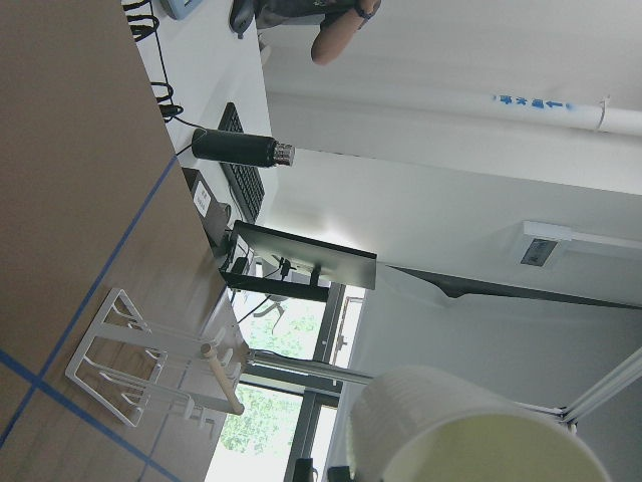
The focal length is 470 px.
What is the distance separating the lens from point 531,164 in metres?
2.288

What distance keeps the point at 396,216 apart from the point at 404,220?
0.175 ft

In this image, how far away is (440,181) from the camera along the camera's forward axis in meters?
2.369

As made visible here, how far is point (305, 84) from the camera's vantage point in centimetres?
250.7

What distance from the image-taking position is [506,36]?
2420 millimetres

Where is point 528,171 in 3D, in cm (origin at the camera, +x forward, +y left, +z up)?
(226.3, -100.2, 35.2)

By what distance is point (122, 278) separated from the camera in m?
0.680

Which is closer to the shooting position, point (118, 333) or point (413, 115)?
point (118, 333)

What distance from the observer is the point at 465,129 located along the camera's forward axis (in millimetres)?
2429

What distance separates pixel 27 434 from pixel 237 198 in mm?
898

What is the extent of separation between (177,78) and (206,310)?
0.486 meters

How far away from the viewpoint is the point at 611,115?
7.360ft

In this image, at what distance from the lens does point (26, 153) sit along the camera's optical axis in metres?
0.470

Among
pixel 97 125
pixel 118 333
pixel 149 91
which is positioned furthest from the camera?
pixel 149 91

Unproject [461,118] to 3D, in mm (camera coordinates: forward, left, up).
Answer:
(2464, -741, 658)

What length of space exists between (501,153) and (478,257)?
28.67 inches

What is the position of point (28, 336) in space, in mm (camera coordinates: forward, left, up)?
(514, 324, -103)

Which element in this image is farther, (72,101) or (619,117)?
(619,117)

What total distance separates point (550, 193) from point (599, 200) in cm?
23.1

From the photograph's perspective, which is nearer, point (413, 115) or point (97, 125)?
point (97, 125)

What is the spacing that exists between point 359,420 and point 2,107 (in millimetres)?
426

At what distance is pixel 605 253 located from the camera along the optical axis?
97.69 inches

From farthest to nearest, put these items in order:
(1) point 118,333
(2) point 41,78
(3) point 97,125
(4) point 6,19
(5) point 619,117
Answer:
1. (5) point 619,117
2. (1) point 118,333
3. (3) point 97,125
4. (2) point 41,78
5. (4) point 6,19
